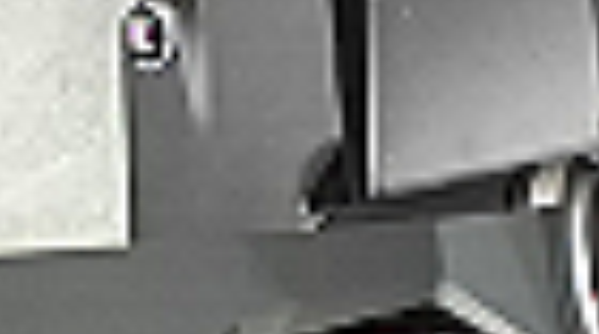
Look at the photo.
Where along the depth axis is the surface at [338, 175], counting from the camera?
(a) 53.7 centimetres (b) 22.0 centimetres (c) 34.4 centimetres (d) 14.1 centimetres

(a)

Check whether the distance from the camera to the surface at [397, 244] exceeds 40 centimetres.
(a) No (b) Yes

(a)

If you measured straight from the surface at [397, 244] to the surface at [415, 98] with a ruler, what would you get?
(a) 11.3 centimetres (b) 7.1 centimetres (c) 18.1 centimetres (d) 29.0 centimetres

(d)

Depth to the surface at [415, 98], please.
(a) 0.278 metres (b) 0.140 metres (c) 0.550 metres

(c)

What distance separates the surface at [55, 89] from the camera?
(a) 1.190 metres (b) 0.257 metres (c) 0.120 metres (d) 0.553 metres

(a)

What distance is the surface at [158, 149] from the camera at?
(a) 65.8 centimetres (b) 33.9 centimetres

(a)

